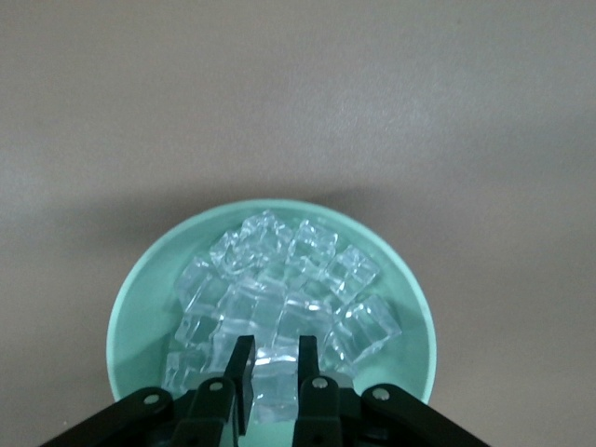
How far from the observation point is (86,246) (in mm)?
193

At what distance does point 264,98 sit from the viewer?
0.595 feet

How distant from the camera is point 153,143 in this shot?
185 mm

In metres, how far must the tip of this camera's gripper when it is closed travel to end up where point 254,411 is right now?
0.031

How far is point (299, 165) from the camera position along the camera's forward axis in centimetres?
18.6

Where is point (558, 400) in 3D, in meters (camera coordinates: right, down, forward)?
(0.148, 0.101, 0.205)

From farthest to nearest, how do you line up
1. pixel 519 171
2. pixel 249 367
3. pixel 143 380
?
1. pixel 519 171
2. pixel 143 380
3. pixel 249 367

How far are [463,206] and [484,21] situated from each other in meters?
0.091

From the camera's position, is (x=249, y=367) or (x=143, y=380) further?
(x=143, y=380)

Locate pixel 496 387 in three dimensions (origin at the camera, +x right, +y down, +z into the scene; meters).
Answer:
(0.113, 0.093, 0.204)

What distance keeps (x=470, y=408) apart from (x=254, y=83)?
216mm

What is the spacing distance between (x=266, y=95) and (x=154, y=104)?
0.189 feet

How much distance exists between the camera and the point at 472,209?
0.620 ft

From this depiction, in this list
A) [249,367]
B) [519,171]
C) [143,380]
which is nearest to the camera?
[249,367]

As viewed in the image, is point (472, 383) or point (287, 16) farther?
point (472, 383)

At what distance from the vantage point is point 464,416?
20.7cm

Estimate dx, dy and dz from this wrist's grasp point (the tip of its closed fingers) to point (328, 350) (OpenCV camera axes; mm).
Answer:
(24, 0, 9)

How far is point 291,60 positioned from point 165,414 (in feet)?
0.526

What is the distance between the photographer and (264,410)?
0.170m

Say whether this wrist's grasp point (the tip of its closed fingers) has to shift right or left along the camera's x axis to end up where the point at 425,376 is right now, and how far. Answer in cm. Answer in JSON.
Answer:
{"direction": "right", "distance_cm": 6.2}

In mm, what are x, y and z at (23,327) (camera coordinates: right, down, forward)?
(-155, 58, 201)

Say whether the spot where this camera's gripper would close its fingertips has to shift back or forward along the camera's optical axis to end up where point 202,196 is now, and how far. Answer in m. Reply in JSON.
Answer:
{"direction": "forward", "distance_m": 0.026}

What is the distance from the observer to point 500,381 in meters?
0.204

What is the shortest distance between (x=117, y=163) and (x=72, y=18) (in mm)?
73

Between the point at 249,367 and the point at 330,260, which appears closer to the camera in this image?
the point at 249,367

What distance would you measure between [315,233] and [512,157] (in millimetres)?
113

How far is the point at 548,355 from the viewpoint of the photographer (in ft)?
0.659
